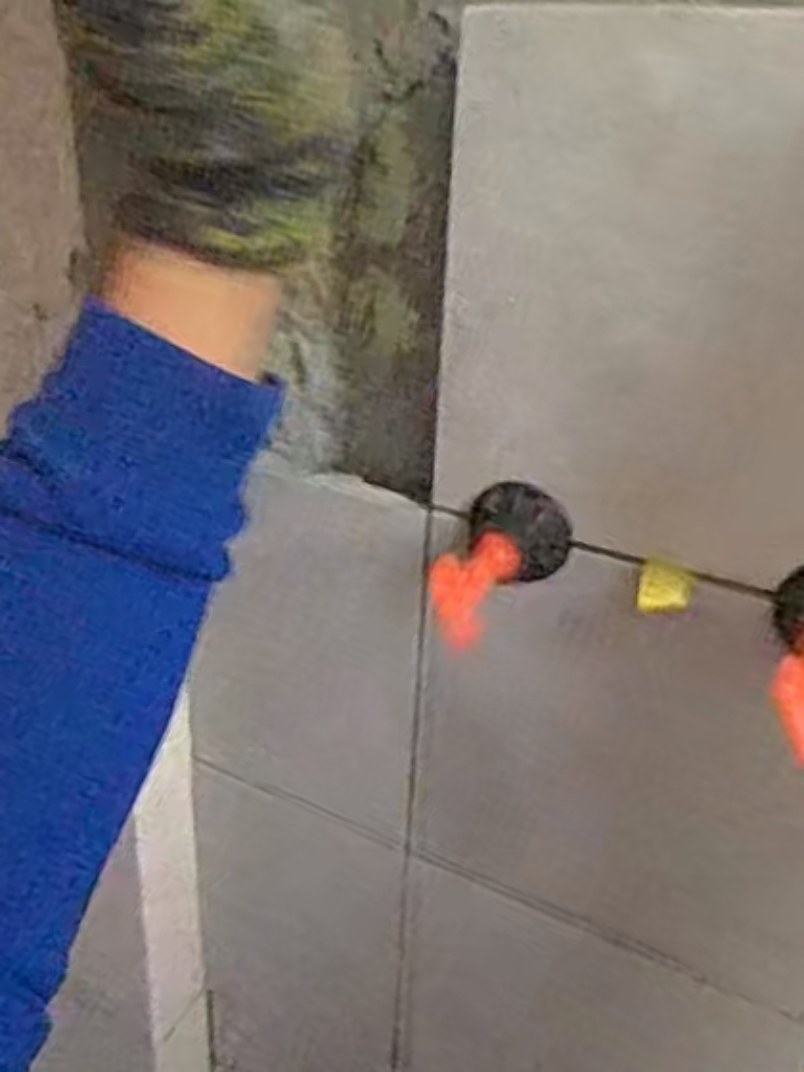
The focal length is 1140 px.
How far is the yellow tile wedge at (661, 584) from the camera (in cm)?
32.2
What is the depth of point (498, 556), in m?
0.321
